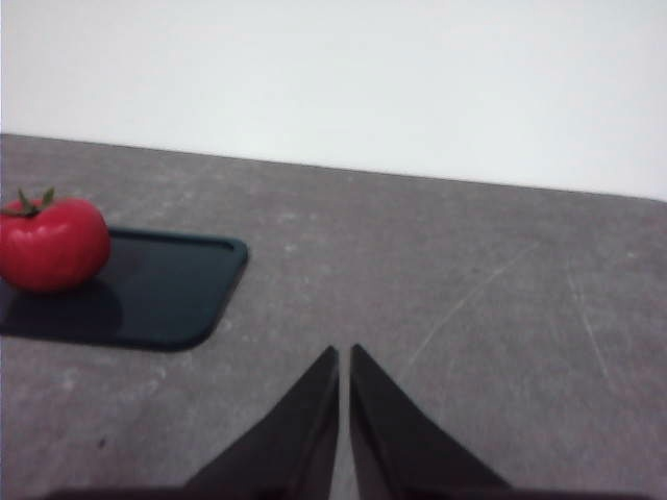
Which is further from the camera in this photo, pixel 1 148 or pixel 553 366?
pixel 1 148

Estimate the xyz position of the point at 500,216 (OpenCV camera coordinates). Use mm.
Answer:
(205, -42, 608)

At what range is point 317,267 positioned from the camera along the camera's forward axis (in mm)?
447

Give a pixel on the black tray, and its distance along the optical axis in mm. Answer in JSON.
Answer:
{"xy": [157, 297], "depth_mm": 371}

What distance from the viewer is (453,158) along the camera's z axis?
70.7 cm

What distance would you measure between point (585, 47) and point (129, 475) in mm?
699

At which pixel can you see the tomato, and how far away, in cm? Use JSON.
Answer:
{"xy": [52, 243], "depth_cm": 33.2}

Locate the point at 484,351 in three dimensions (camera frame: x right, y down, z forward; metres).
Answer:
(0.108, 0.078, 0.358)

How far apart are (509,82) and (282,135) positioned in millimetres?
330

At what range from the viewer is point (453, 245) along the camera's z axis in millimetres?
518

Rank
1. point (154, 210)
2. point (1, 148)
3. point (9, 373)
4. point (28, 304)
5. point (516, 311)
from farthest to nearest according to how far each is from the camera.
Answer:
1. point (1, 148)
2. point (154, 210)
3. point (516, 311)
4. point (28, 304)
5. point (9, 373)

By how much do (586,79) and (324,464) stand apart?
2.316ft

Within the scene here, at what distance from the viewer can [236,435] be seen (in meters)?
0.269

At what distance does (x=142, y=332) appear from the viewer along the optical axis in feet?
1.086

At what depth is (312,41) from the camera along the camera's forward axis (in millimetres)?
645

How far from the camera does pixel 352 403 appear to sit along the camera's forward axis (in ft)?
0.353

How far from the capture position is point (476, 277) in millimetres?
460

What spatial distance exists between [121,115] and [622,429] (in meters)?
0.718

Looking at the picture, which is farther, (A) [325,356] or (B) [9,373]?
(B) [9,373]
